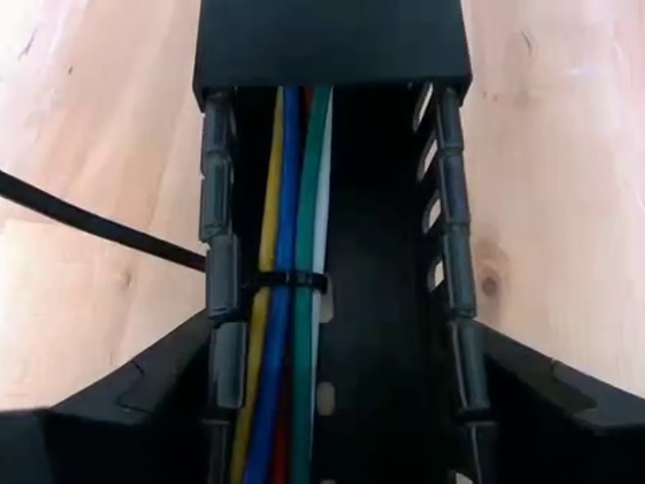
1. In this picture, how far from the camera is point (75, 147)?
120 millimetres
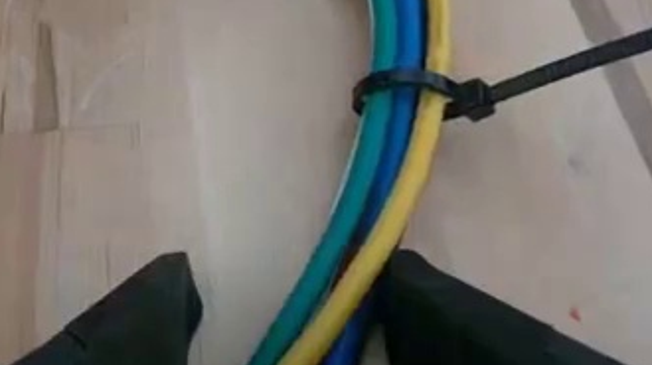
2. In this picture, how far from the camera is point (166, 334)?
81 millimetres
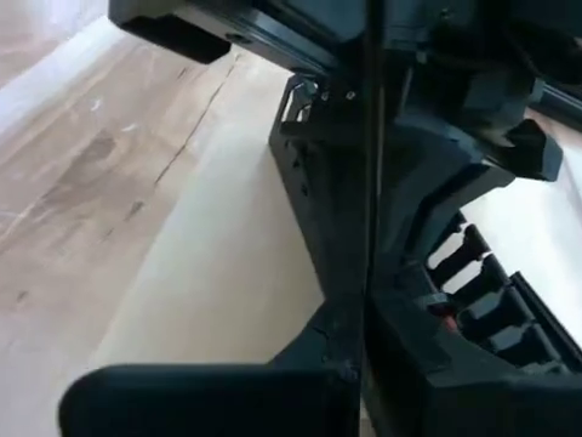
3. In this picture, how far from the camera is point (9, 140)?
169 millimetres
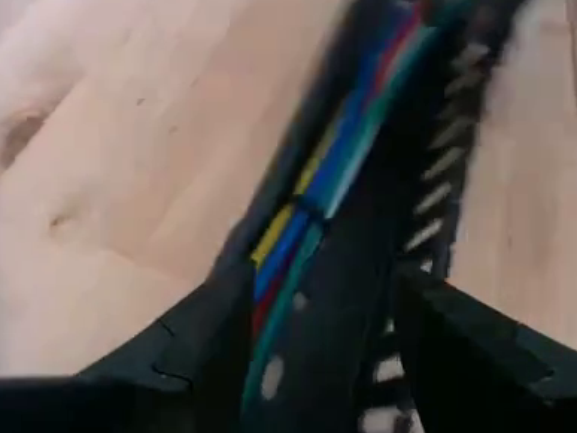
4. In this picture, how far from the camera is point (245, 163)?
194 millimetres
